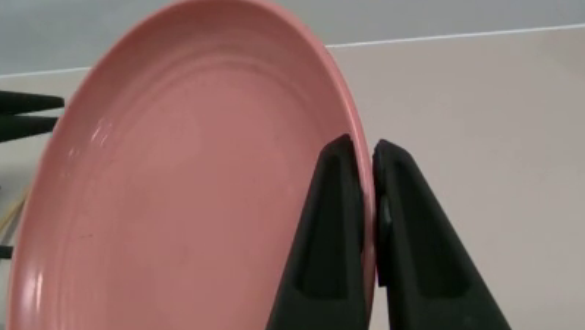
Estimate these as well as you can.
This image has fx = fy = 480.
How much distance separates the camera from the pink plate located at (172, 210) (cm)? 17.2
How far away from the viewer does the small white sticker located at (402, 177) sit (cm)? Small white sticker not visible
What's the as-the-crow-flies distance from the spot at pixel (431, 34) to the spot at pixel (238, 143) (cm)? 66.2
